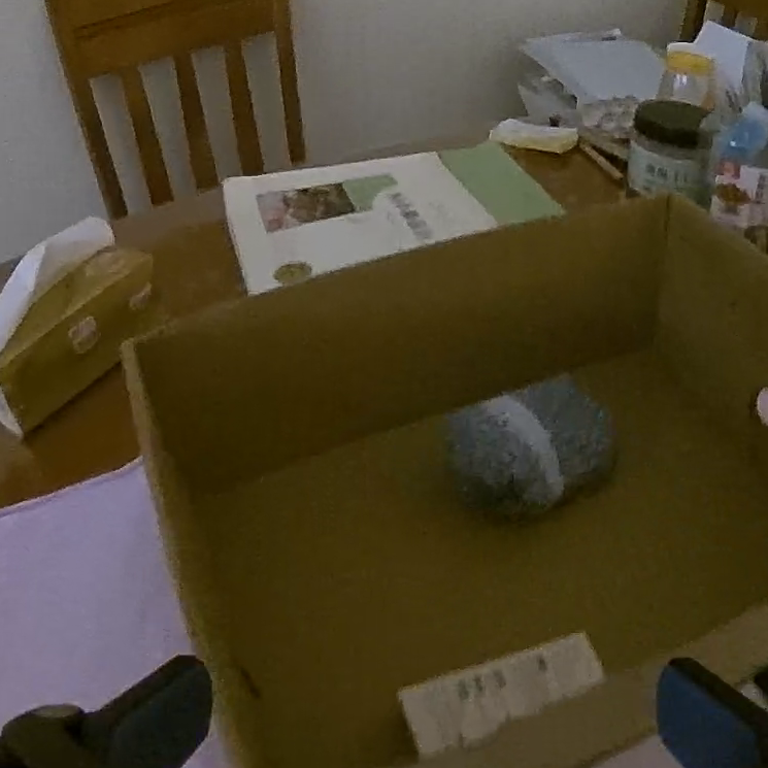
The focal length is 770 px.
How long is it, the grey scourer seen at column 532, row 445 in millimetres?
Best guess, 79 mm.

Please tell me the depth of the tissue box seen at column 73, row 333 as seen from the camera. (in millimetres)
412 mm from the camera.

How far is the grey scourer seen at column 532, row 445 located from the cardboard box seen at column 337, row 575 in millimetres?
Somewhere around 105 mm.

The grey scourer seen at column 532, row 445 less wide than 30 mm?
nope

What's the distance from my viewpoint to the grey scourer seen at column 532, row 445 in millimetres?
Looks like 340 mm.

